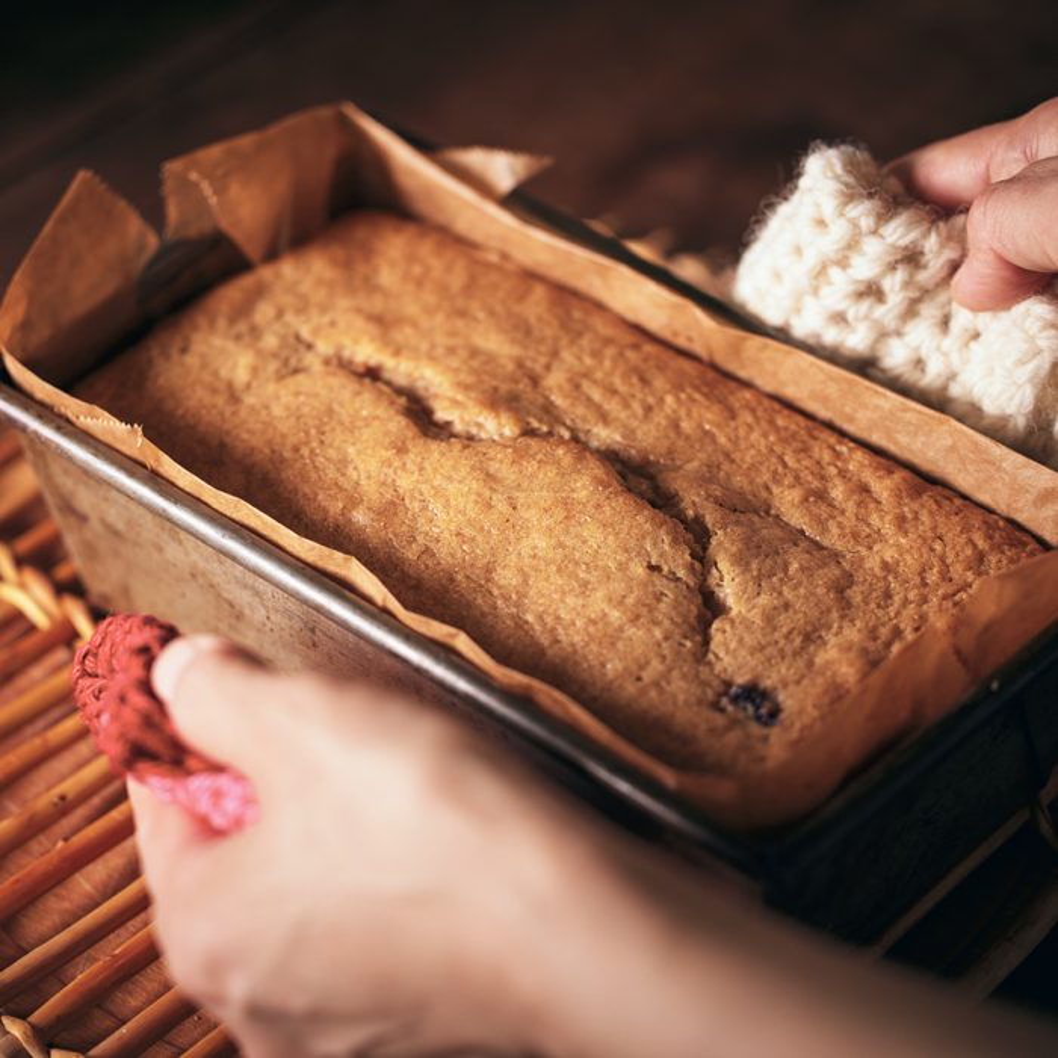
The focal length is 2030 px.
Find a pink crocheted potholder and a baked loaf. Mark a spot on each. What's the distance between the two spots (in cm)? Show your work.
Pink crocheted potholder: pixel (151, 724), depth ≈ 40.8 cm
Baked loaf: pixel (556, 484), depth ≈ 48.8 cm
Offset across the image ≈ 9.7 cm
Depth offset = 48.8 - 40.8 = 8.0 cm
Total distance = √(offset across the image² + depth offset²) = √(9.7² + 8.0²) = 12.6 cm
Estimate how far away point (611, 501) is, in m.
0.483
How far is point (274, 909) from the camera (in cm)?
36.4
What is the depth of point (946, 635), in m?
0.418
